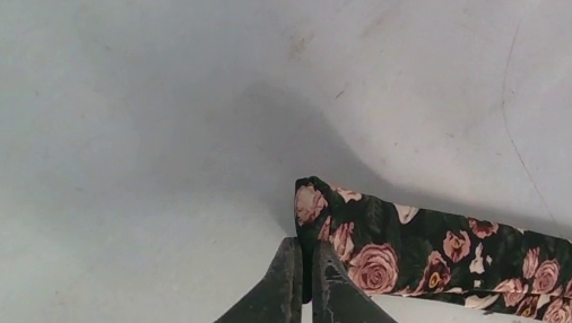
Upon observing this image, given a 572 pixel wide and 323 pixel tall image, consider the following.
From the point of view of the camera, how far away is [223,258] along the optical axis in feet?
0.543

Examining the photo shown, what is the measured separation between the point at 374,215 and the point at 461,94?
0.241 ft

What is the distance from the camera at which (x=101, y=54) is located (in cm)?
13.4

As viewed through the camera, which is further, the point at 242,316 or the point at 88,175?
the point at 88,175

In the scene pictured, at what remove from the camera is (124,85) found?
13.9 cm

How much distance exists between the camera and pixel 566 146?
0.251 metres

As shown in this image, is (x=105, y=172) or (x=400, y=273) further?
(x=400, y=273)

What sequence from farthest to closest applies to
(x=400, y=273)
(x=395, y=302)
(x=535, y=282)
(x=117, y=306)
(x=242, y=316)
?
(x=535, y=282) → (x=395, y=302) → (x=400, y=273) → (x=117, y=306) → (x=242, y=316)

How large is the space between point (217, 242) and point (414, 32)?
10.6 centimetres

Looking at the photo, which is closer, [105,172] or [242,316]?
[242,316]

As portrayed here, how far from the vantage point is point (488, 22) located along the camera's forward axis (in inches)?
7.97

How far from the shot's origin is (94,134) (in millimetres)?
138

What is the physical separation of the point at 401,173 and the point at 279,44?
0.075m

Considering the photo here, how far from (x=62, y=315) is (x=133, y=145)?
0.055m

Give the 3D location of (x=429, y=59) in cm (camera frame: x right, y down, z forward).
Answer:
(5.6, -4.0, 19.1)

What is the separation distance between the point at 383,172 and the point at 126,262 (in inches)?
3.98

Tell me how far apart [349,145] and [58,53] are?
99mm

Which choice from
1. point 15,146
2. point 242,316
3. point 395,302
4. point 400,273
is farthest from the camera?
point 395,302

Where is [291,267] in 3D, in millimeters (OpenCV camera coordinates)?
(1, 25, 112)

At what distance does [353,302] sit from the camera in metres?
0.091

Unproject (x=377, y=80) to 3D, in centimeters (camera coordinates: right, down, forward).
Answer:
(3.4, -3.0, 18.0)

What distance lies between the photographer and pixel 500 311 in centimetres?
23.9

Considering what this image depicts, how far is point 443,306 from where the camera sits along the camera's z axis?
22.9 cm
